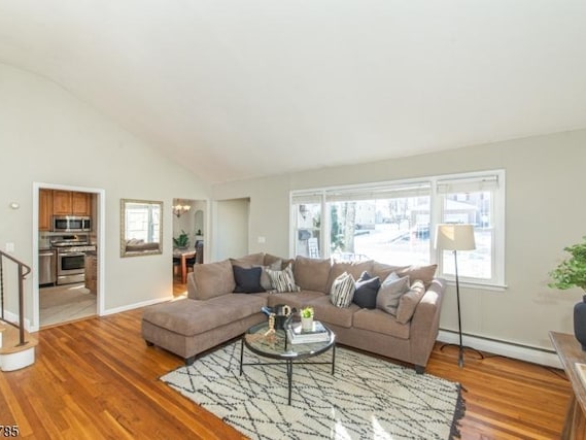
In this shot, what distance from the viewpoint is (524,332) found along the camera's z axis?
307cm

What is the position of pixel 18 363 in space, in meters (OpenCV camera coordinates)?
(-2.71, 1.41, 2.80)

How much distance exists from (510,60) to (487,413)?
108 inches

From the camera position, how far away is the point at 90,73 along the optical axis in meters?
3.64

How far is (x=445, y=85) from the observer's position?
2.57 meters

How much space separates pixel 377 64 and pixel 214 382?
3187 millimetres

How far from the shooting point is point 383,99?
2894mm

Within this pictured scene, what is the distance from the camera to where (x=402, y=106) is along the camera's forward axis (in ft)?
9.64

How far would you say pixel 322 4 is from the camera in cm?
209

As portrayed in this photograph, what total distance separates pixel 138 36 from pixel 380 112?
2.57 metres

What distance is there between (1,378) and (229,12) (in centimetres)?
386

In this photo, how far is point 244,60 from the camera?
9.17 feet

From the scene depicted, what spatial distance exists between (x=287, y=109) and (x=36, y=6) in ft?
8.26

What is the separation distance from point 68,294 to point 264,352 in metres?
5.36

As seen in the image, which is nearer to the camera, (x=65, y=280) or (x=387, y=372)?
(x=387, y=372)

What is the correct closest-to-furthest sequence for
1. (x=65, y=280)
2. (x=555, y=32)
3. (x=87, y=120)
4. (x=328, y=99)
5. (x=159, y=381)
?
(x=555, y=32) → (x=159, y=381) → (x=328, y=99) → (x=87, y=120) → (x=65, y=280)

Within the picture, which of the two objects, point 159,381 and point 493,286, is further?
point 493,286

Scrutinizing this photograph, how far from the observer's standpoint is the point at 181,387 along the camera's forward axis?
2486mm

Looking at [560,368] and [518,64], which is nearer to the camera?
[518,64]

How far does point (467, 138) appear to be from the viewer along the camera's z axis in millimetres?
3258

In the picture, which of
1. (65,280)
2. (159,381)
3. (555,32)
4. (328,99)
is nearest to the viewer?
(555,32)

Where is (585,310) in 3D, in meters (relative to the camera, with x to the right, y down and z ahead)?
(1.78, 0.55, 1.73)

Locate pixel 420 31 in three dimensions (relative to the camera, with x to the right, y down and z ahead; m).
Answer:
(0.96, -1.41, 2.13)
